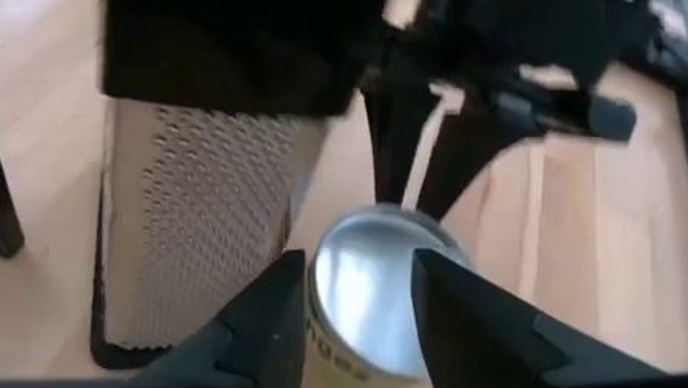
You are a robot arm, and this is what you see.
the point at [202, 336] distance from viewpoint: 7 centimeters
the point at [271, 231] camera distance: 16 centimeters
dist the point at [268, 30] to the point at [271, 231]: 8 centimeters
